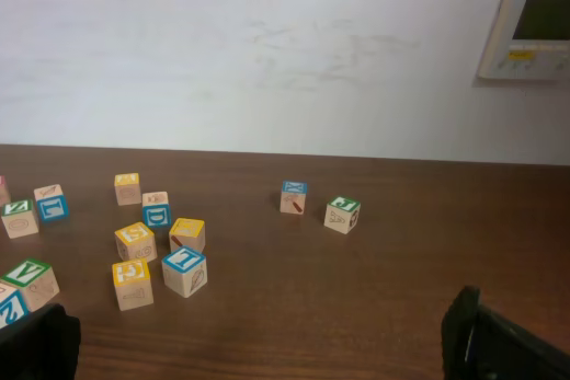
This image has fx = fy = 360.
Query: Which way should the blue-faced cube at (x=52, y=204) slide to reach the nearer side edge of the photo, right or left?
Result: Left
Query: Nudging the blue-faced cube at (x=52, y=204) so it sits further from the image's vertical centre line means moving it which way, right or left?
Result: Left
